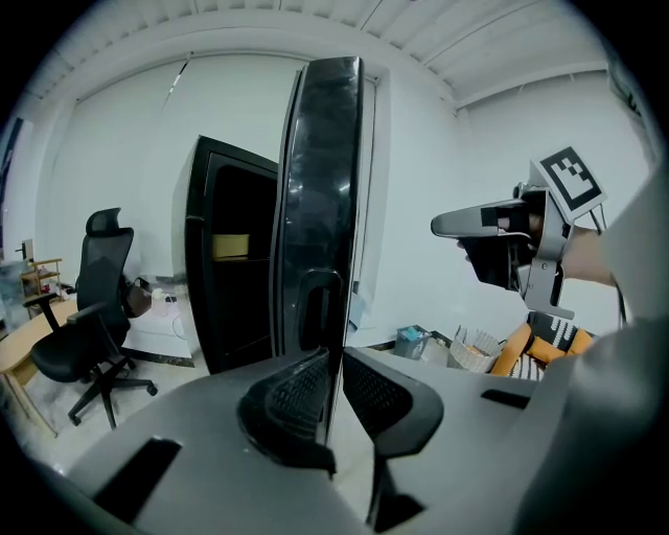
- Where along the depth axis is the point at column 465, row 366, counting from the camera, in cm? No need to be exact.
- From the lens, the point at column 465, row 366 is about 71 centimeters away.
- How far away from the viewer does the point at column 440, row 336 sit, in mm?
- The point at column 440, row 336 appears at a camera distance of 1442 millimeters.
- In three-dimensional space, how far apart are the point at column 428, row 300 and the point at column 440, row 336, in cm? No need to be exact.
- Taking depth into account, the point at column 428, row 300 and the point at column 440, row 336 are 52 centimeters apart.
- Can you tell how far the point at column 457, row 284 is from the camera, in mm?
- Along the camera's viewing axis, the point at column 457, row 284 is 1503 millimeters out.
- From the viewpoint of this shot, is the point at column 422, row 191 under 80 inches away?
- yes
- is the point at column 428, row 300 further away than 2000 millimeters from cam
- no
